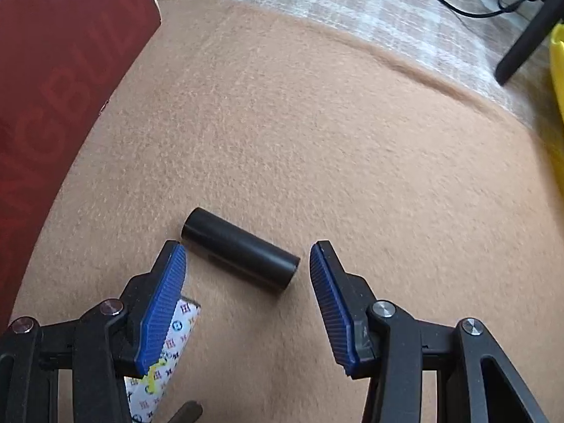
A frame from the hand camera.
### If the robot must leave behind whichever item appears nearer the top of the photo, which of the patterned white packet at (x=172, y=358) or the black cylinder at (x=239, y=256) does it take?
the patterned white packet

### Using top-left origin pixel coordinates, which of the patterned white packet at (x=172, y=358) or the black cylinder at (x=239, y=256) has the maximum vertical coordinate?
the patterned white packet

